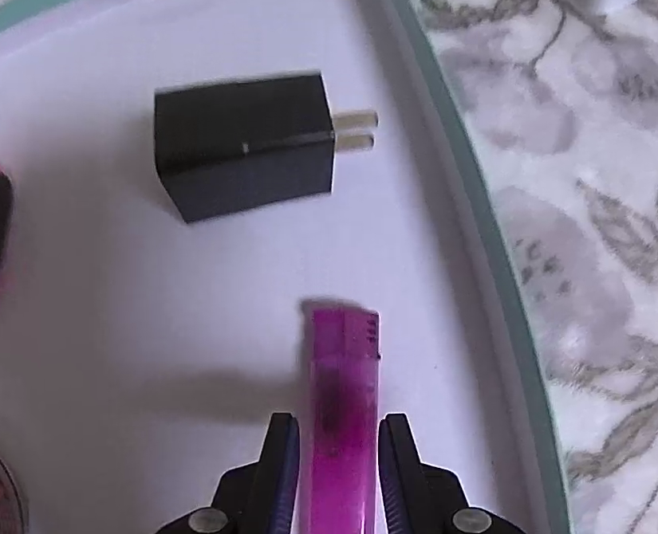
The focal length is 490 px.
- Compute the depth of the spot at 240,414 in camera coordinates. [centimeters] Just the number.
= 14.9
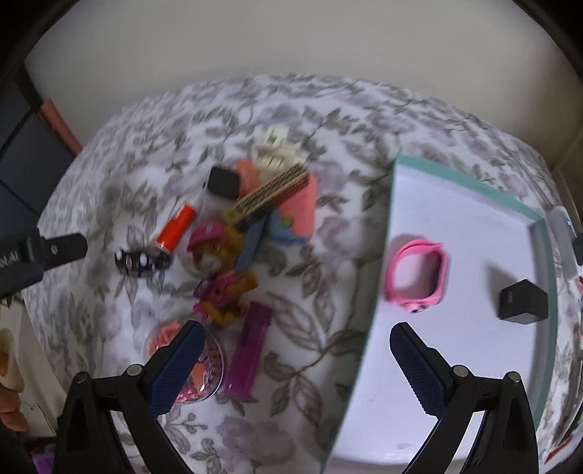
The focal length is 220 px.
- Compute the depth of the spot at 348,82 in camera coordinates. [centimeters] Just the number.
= 31.3
